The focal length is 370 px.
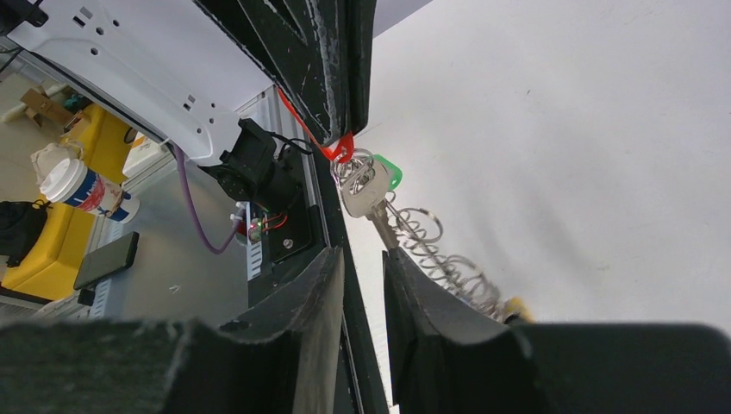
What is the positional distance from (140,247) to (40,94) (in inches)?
96.45

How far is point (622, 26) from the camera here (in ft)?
1.40

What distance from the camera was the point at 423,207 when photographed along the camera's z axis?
43.9cm

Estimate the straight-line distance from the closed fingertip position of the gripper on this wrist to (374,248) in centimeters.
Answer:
29.7

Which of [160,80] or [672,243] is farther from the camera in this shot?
[160,80]

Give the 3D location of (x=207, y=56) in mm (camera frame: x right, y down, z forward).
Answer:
(-294, -284, 683)

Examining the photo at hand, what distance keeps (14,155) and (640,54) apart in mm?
3078

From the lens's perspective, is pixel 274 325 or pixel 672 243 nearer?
pixel 274 325

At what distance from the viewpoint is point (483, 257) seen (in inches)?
14.82

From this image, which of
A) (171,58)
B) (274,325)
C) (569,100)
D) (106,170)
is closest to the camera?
(274,325)

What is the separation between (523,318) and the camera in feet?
1.09

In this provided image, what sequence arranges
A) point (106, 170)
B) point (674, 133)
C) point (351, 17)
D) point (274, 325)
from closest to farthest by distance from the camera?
point (274, 325) → point (351, 17) → point (674, 133) → point (106, 170)

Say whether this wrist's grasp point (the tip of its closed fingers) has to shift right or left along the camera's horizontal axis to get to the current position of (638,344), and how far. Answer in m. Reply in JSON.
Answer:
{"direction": "right", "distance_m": 0.024}

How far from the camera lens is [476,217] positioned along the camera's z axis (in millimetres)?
400

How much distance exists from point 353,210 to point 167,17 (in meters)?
0.66

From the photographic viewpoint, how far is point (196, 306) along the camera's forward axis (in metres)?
0.55

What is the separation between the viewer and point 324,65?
11.9cm

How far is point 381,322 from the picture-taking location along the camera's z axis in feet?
1.30

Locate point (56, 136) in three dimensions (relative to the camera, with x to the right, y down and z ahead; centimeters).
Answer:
(-207.9, -49.4, 247.2)

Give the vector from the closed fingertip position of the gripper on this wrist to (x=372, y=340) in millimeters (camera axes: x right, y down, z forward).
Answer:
(8, 119, 243)

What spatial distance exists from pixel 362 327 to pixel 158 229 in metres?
0.50

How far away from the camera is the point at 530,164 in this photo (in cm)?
40.0

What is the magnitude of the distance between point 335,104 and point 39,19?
0.32 meters

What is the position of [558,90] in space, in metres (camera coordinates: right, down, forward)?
(0.222, -0.139, 0.427)

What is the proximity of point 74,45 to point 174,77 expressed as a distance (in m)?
0.09

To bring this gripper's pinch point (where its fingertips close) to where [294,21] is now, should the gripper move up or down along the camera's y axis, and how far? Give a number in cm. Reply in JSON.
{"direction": "up", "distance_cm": 7.9}
